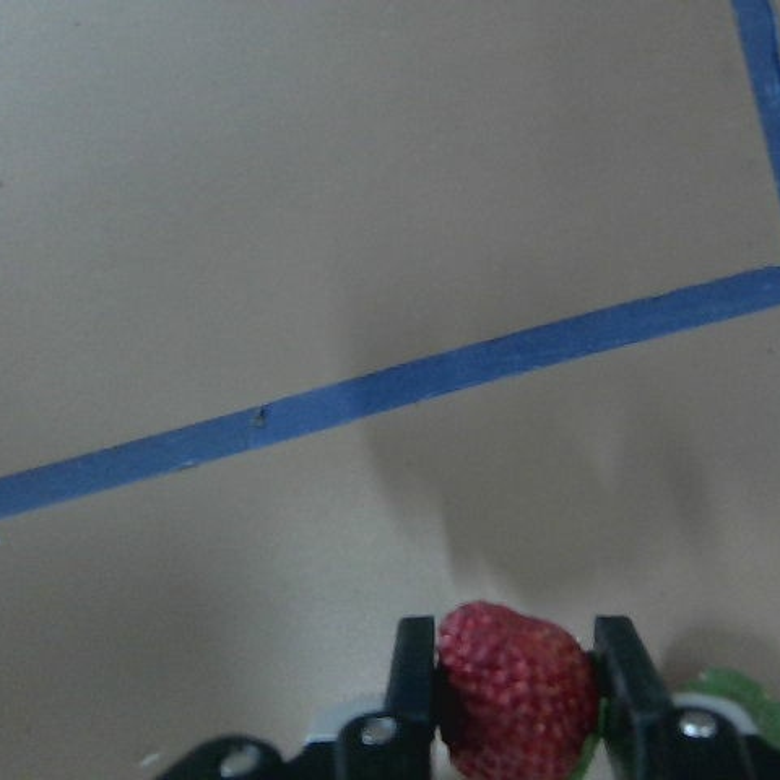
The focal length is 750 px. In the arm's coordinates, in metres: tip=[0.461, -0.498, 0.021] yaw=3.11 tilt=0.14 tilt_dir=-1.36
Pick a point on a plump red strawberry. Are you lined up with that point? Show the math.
Plump red strawberry: pixel (515, 697)
Going straight down, the gripper lands at: (514, 664)
Error right in the picture ≈ 0.000 m
Error up in the picture ≈ -0.001 m
Picture right, in the arm's axes = (cos(yaw), sin(yaw)) = (cos(3.11), sin(3.11)) = (-1.000, 0.032)
Picture up, in the arm's axes = (-sin(yaw), cos(yaw)) = (-0.032, -1.000)
Move = error right × picture right + error up × picture up = 0.000 × (-1.000, 0.032) + (-0.001) × (-0.032, -1.000) = (0.000, 0.001) m
New position = tip + move = (0.461, -0.498) + (0.000, 0.001) = (0.461, -0.497) m
Distance to move = √(0.000² + 0.001²) = 0.001 m
Lined up (within 0.02 m)? 0.001 < 0.02, so yes
